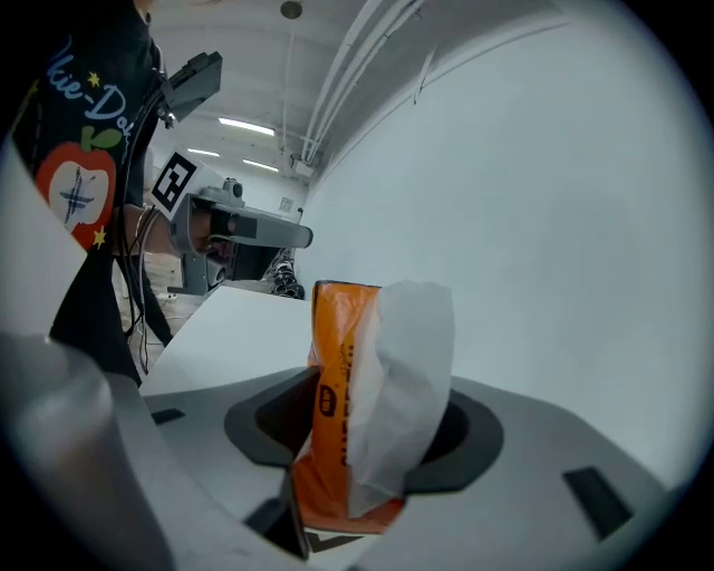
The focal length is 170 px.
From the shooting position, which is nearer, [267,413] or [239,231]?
[267,413]

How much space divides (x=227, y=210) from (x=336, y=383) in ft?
0.553

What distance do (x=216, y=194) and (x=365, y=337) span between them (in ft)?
0.636

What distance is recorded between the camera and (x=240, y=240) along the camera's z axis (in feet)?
0.438

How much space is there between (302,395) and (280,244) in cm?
13.1

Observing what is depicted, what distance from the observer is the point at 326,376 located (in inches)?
3.31

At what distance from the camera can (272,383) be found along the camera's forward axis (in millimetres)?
69

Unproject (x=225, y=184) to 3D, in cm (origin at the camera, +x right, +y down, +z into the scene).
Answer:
(-15.4, -11.3, 14.9)

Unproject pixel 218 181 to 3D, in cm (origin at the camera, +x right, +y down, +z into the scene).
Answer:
(-16.0, -11.4, 14.1)

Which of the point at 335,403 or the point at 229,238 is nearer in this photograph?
the point at 335,403

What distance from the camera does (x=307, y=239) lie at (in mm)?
170

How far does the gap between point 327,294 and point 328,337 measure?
0.028 metres

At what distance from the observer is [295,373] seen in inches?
3.34

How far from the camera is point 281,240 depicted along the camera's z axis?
15.3 cm

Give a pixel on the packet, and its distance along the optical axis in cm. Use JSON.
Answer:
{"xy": [363, 400], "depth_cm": 7.1}

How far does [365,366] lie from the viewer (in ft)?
0.257

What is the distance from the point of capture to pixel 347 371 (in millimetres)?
83
